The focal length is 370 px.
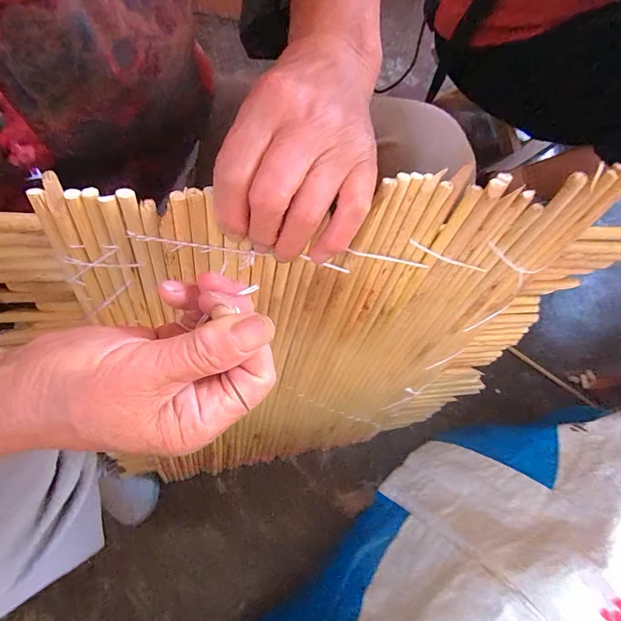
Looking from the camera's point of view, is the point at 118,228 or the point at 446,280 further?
the point at 446,280

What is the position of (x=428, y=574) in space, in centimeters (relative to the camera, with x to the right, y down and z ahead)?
(10.5, 23.9, 32.5)

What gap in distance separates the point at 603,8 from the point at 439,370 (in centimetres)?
45.1

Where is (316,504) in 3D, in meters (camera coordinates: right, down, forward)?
(0.009, 0.297, 0.550)

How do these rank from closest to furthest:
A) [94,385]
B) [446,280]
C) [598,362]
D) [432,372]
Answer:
[94,385] → [446,280] → [432,372] → [598,362]

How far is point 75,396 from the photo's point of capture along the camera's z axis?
132 mm

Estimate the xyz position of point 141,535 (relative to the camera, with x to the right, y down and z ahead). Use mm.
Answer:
(-252, 336, 527)

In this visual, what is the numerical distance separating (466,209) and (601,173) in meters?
0.07

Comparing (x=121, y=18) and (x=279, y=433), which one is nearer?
(x=121, y=18)

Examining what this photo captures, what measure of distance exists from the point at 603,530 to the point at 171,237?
378mm

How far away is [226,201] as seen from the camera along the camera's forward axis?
0.601 feet

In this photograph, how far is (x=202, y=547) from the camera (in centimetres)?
51.6

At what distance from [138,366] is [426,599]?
0.32m

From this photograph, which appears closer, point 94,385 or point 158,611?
point 94,385

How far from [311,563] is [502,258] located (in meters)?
0.48

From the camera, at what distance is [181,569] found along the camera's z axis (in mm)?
506

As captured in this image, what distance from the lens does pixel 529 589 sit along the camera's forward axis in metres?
0.27

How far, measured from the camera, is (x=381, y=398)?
0.43 m

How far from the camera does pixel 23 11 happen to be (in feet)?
0.45

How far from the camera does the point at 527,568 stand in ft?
0.94

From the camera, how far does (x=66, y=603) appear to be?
0.49 m

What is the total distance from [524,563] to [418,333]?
0.20m

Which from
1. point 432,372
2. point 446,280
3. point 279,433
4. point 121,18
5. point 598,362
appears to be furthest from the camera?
point 598,362
